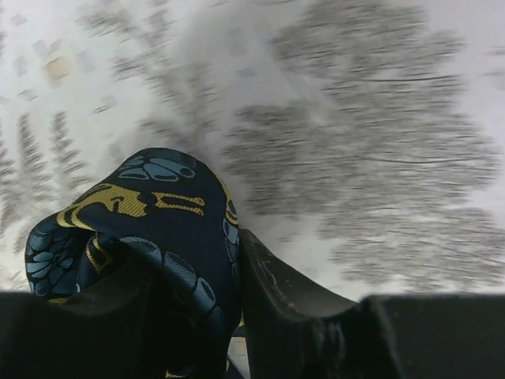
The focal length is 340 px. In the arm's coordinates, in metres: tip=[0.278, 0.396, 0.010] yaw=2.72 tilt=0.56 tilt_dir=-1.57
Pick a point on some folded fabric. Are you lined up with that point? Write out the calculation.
Folded fabric: pixel (149, 205)
Going straight down, the gripper lands at: (212, 229)
Error right in the image ≈ -0.010 m
Error up in the image ≈ 0.029 m
Image right, in the arm's axes = (cos(yaw), sin(yaw)) = (cos(2.72), sin(2.72)) = (-0.912, 0.409)
Image up, in the arm's axes = (-sin(yaw), cos(yaw)) = (-0.409, -0.912)
Move = error right * image right + error up * image up = -0.010 * (-0.912, 0.409) + 0.029 * (-0.409, -0.912) = (-0.003, -0.031) m
New position = tip + move = (0.278, 0.396) + (-0.003, -0.031) = (0.275, 0.365) m
Distance to move = sqrt((-0.003)^2 + (-0.031)^2) = 0.031 m
Lined up (within 0.02 m)? 0.031 >= 0.02, so no
